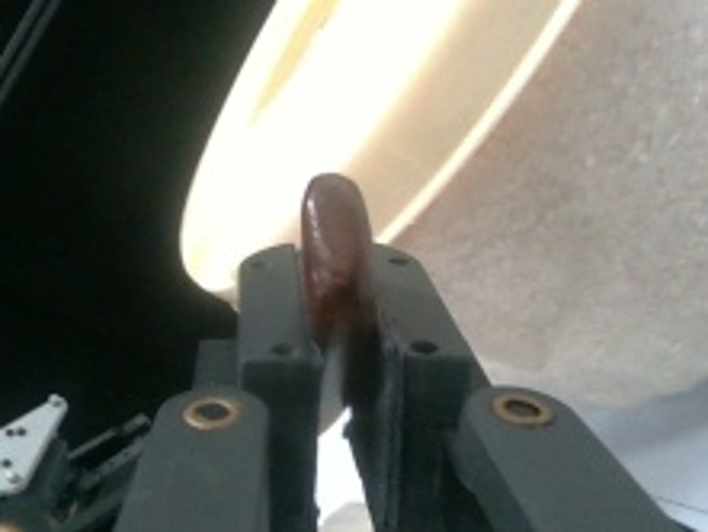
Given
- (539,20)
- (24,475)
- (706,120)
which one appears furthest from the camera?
(24,475)

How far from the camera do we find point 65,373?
1.103 m

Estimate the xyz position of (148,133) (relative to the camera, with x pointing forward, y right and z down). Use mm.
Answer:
(1178, -358, -232)

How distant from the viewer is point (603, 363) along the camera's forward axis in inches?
7.80

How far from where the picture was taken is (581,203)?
161 millimetres

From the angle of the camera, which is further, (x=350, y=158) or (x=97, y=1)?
(x=97, y=1)

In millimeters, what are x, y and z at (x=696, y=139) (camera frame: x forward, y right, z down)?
(160, 73, -27)

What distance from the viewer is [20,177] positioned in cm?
107.5

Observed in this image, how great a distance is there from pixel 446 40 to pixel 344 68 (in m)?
0.129

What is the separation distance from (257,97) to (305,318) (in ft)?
0.672

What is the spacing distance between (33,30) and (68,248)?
1.198 ft

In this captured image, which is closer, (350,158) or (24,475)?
(350,158)

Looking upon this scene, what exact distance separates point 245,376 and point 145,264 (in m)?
1.149

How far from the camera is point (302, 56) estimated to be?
0.929 feet

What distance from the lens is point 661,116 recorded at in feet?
0.513

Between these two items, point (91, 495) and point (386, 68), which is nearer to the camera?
point (386, 68)

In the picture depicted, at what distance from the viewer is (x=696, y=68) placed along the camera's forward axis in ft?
0.510

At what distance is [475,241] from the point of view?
6.49 inches

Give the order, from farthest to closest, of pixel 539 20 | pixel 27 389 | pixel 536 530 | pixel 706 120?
pixel 27 389 → pixel 706 120 → pixel 539 20 → pixel 536 530

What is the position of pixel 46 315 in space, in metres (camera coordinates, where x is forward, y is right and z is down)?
(1.089, -0.505, 0.082)

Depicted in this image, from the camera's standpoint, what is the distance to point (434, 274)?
0.569ft

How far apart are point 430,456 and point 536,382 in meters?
0.136

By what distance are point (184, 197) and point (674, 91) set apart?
1118mm
